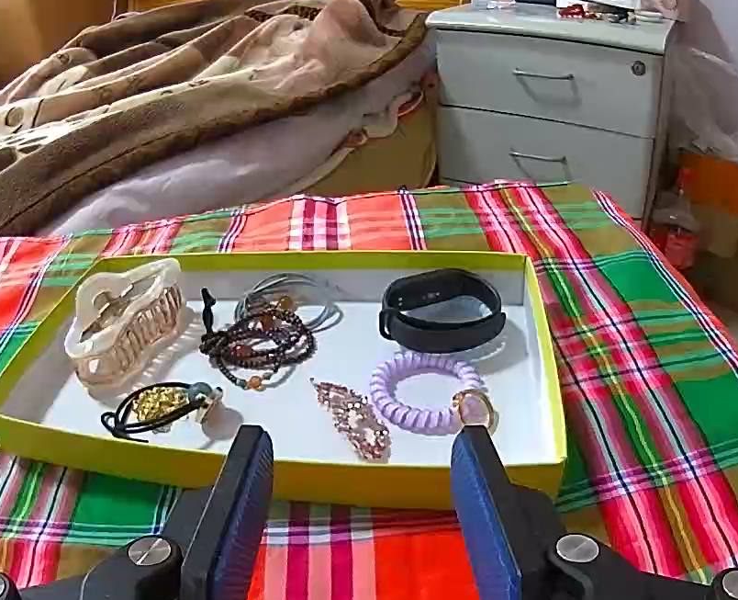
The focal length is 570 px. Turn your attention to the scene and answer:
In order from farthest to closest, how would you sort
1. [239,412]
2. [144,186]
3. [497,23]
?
[497,23]
[144,186]
[239,412]

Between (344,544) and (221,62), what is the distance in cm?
107.4

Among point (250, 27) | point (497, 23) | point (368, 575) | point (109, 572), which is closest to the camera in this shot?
point (109, 572)

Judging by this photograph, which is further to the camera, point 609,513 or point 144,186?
point 144,186

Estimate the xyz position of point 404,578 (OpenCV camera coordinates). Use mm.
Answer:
(14, 106, 196)

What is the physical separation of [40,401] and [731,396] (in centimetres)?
37.6

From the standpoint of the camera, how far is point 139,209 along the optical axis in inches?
24.25

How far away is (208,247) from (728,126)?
3.462ft

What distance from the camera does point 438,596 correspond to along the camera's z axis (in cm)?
18.9

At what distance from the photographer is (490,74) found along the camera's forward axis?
87.4 cm

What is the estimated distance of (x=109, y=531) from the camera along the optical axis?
0.710 ft

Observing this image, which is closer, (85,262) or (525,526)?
(525,526)

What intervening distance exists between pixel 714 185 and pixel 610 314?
2.804 ft

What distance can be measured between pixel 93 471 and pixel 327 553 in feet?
0.413

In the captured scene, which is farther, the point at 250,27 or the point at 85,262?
the point at 250,27

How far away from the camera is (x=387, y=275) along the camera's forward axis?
0.332 metres

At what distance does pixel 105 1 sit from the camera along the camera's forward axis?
174.9cm

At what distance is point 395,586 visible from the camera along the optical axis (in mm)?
194

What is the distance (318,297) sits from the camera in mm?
342

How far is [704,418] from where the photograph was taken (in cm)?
23.9

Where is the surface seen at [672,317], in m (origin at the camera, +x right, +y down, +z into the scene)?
(0.180, 0.010, 0.301)

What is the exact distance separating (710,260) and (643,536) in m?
1.089

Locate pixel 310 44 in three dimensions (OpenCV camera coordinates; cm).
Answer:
(-9.8, -43.7, 89.7)
